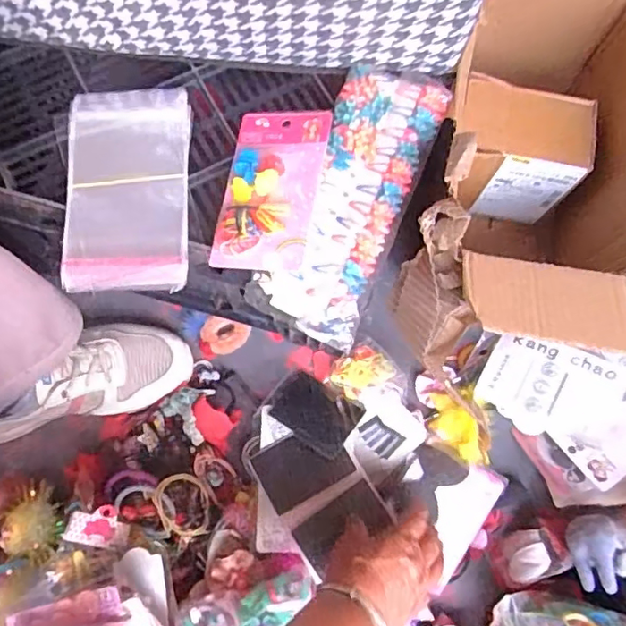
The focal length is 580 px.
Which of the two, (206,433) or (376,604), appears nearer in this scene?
(376,604)

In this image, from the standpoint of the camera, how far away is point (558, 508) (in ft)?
1.87

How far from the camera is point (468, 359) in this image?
613 millimetres

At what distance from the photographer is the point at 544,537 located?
55.5cm

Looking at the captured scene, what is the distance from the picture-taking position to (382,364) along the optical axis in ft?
2.00

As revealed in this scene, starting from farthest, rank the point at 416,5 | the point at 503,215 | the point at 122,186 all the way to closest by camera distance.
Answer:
the point at 503,215, the point at 122,186, the point at 416,5

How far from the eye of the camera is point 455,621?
1.815 ft

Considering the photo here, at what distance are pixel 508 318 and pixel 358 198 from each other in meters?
0.15

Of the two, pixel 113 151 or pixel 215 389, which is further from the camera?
pixel 215 389

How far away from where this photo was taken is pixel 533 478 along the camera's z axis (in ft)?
1.94

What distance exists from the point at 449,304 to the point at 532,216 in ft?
0.82

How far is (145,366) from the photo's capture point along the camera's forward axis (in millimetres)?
582

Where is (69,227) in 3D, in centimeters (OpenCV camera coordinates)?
(-19.0, -6.6, 45.0)

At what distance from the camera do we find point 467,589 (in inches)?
22.49

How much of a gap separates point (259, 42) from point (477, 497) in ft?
1.51

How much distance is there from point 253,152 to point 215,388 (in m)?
0.26

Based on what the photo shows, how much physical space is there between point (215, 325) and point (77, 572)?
0.861ft

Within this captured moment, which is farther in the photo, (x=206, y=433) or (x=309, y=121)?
(x=206, y=433)

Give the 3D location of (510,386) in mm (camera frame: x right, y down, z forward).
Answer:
(200, 75, 587)

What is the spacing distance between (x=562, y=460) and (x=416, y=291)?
26.7 cm

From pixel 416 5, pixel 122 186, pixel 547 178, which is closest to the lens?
pixel 416 5

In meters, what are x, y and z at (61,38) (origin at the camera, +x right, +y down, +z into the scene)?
(-0.204, -0.222, 0.469)

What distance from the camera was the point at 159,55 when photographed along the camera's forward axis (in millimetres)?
488
